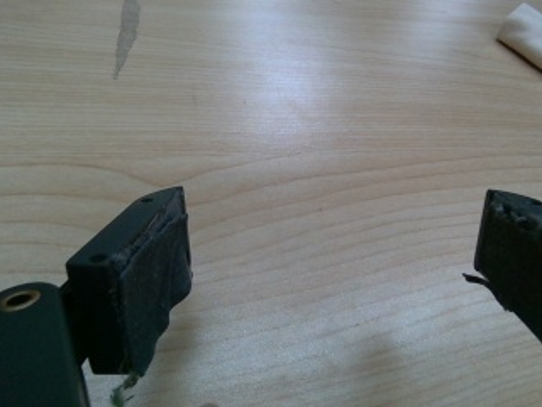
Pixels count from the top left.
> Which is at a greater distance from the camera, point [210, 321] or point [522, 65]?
Point [522, 65].
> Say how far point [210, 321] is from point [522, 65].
26.7 cm.
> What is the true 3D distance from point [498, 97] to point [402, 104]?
7.0 cm.
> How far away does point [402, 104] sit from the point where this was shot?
19.2 cm.
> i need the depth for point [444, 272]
13.0 cm.
